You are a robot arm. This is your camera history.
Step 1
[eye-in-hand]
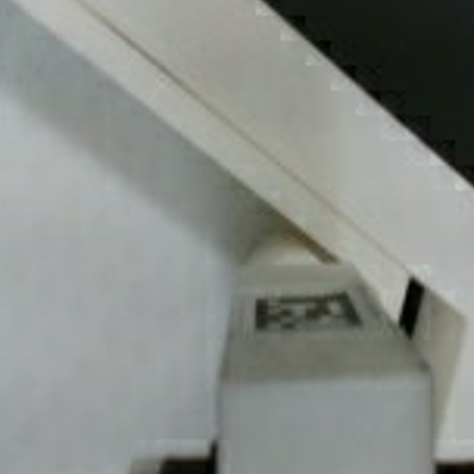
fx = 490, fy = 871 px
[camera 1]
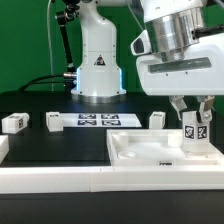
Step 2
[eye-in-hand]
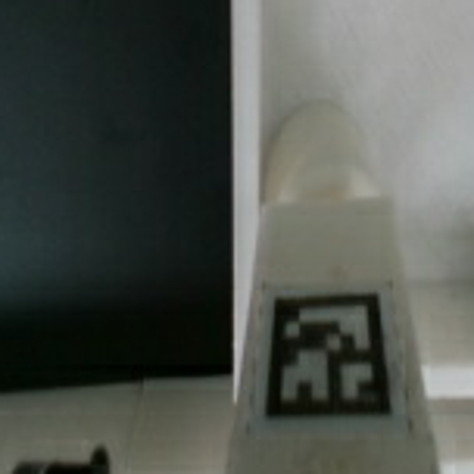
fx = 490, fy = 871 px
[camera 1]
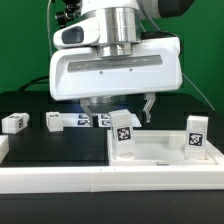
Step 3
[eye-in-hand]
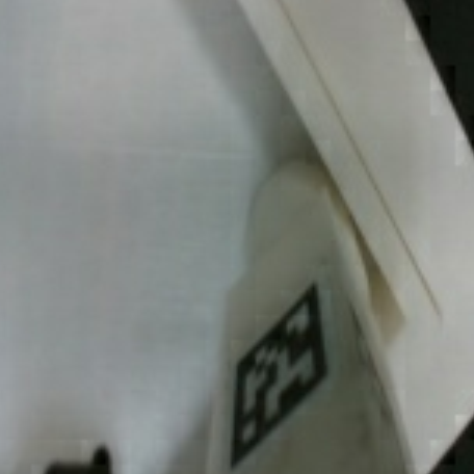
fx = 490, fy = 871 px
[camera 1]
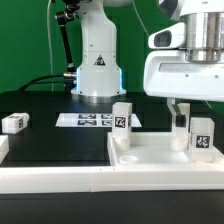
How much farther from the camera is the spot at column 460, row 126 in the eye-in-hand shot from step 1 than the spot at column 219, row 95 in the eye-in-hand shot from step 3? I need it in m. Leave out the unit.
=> 0.022
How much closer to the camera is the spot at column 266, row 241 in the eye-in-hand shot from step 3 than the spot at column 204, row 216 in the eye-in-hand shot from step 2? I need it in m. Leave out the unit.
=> 0.026
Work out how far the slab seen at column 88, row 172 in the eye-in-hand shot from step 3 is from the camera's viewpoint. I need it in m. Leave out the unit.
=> 0.149
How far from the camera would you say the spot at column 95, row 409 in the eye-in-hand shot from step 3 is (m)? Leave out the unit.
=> 0.167
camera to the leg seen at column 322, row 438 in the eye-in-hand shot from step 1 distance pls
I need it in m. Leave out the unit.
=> 0.068
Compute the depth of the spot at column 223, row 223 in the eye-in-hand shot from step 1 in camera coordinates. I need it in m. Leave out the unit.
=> 0.158
